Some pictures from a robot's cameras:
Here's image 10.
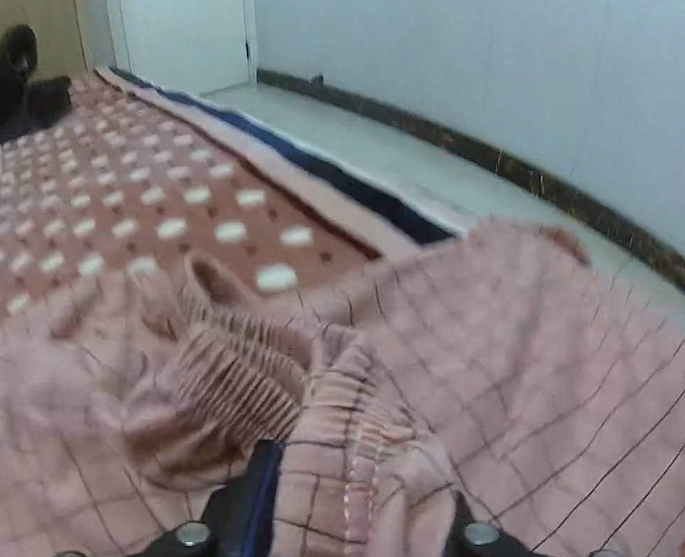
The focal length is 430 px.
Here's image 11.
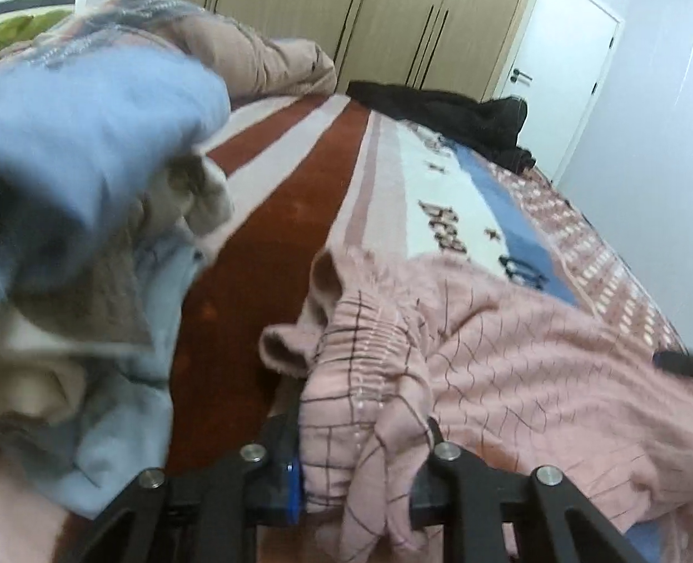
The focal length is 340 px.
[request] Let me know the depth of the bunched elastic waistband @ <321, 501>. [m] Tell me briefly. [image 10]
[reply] It's 0.083m away.
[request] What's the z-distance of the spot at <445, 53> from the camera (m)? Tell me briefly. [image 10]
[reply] 1.483m or so.
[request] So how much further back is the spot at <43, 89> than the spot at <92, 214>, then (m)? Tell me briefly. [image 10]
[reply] The gap is 0.241m.
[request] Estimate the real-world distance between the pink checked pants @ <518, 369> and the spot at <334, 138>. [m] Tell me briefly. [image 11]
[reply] About 0.523m, straight-line.
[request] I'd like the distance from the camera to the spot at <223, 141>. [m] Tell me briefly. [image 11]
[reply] 0.470m.
